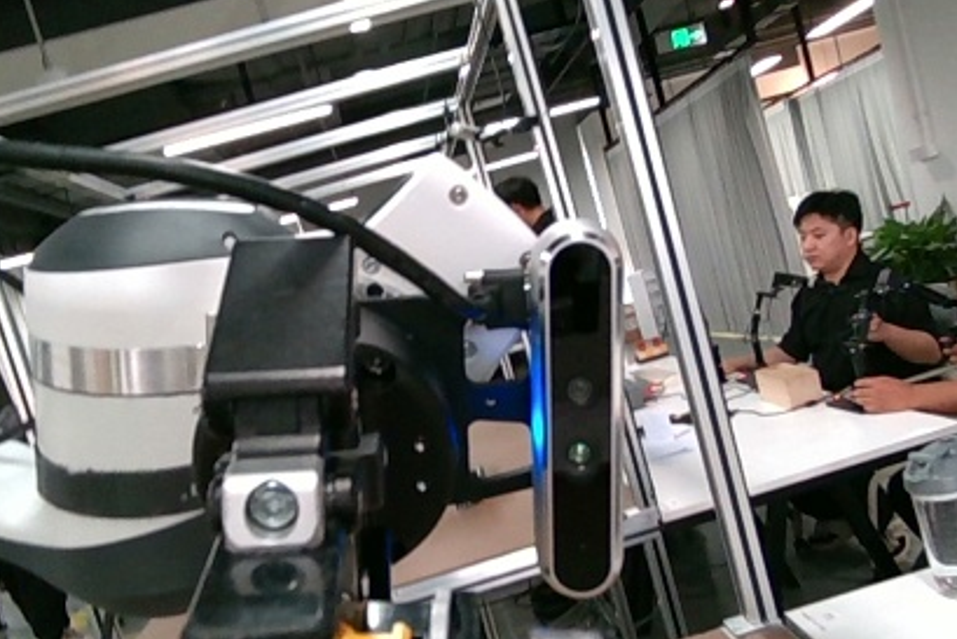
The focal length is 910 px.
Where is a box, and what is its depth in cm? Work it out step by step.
Position in the image: (785, 385)
Endpoints: (759, 391), (817, 380)
Size in pixels = √((817 - 759)² + (391 - 380)²) = 59 px
True size ≈ 18.1 cm
Depth = focal length × true size / size in pixels = 910 × 18.1 / 59 = 279.2 cm
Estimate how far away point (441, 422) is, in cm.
23.2
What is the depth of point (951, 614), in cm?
117.1
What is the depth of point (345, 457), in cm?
15.4
